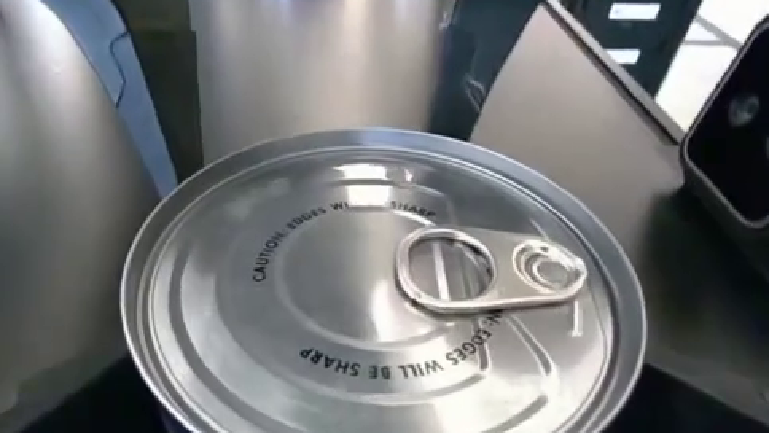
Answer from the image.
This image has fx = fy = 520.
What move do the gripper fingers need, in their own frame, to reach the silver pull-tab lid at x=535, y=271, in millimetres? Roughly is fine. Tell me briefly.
25 millimeters right, 24 millimeters up and 19 millimeters back.
